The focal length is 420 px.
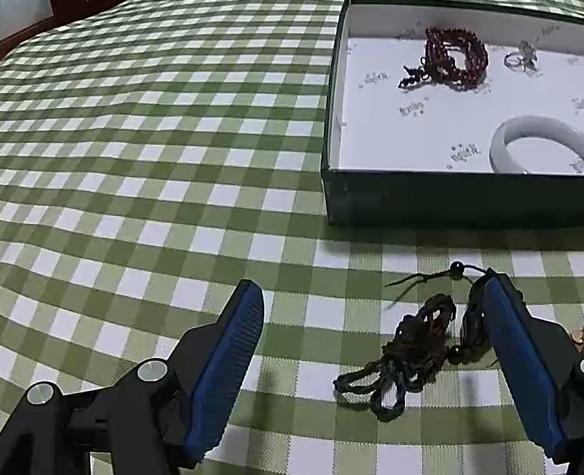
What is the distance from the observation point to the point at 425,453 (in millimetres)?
121

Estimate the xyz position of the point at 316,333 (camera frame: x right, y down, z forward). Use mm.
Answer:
(8, 36, 156)

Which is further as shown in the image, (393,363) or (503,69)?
(503,69)

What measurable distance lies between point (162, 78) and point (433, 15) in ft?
0.714

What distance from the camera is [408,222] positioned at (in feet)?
0.579

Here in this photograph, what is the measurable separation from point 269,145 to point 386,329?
0.123m

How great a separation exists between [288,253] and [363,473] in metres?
0.095

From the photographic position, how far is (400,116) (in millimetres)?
232

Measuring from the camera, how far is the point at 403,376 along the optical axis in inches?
5.34

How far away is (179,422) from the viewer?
0.074m

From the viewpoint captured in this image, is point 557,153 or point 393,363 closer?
point 393,363

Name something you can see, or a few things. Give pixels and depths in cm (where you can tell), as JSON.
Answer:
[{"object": "dark green tray", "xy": [560, 195], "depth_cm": 15.0}, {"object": "dark cord bracelet", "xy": [410, 359]}, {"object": "table", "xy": [95, 147], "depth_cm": 24.6}, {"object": "ring", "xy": [520, 58]}, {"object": "white bangle", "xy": [548, 146]}, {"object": "dark red bead bracelet", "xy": [454, 56]}]

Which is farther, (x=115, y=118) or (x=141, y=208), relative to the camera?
(x=115, y=118)

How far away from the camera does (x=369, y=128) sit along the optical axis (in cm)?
22.7

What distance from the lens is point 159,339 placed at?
0.524 ft

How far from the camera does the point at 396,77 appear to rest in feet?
0.853

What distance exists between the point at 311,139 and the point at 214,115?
69mm

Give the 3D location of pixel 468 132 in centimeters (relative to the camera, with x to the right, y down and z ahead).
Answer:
(10.0, -5.9, 21.8)
